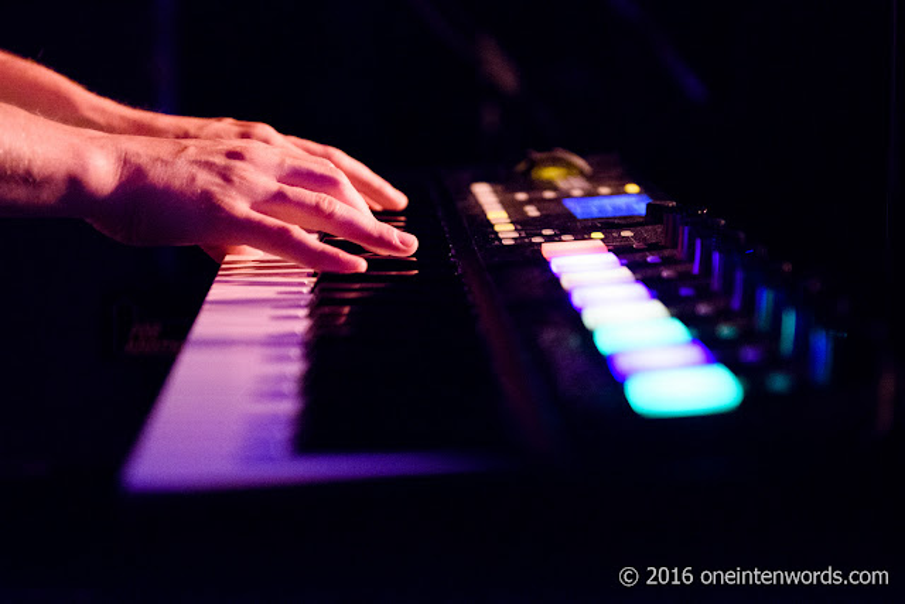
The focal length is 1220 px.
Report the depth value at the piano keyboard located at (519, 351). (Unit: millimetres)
Roughly 537 mm
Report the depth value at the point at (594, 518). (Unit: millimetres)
Roughly 464 mm
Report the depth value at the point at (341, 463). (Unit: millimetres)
Roughly 463 mm
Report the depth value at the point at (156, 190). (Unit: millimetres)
Roughly 689 mm
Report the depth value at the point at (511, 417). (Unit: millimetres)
Roughly 486 mm
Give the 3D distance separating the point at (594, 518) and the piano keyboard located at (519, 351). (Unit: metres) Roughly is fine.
Roughly 0.10 m
